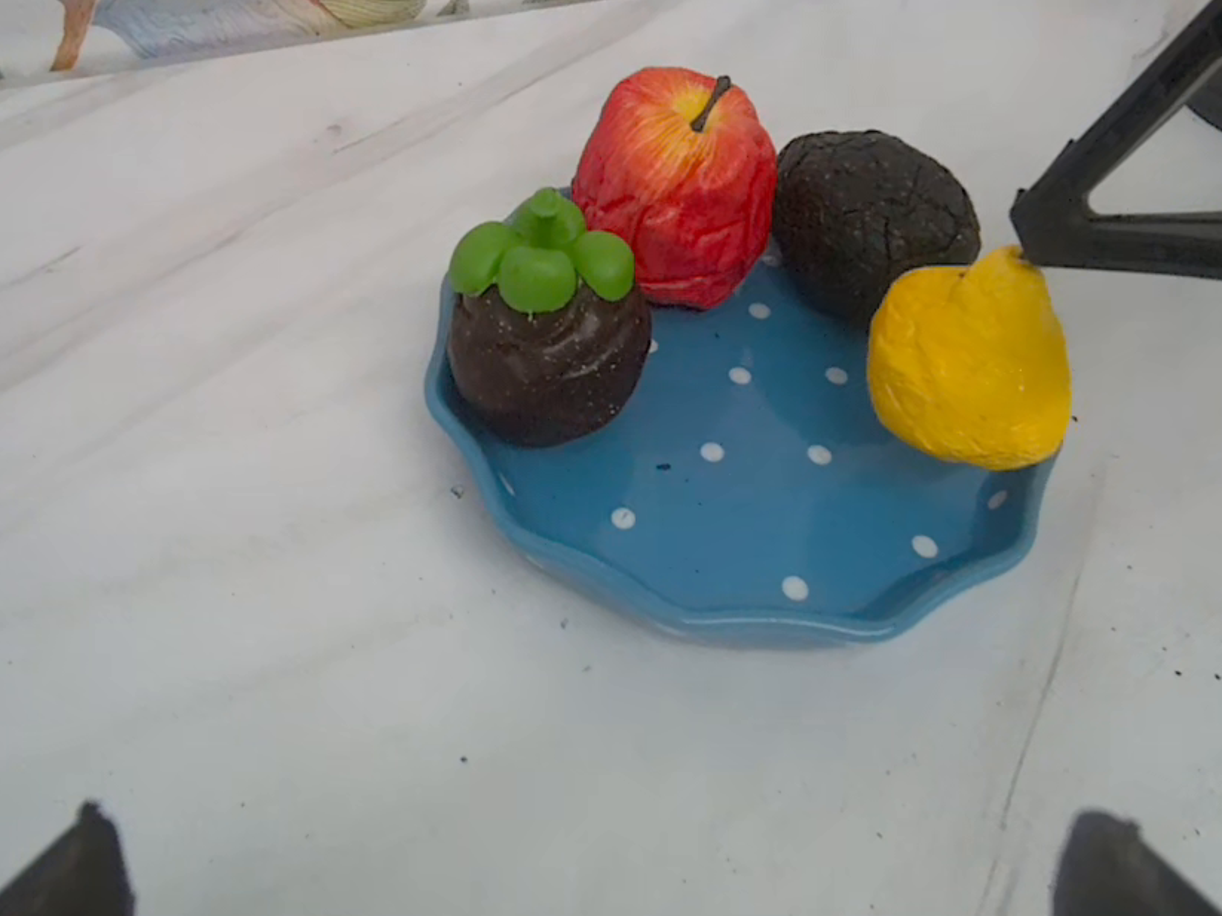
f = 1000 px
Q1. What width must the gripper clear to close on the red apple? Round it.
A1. about 6cm

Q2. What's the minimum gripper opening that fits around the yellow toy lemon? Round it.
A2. about 5cm

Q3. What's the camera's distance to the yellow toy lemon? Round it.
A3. about 27cm

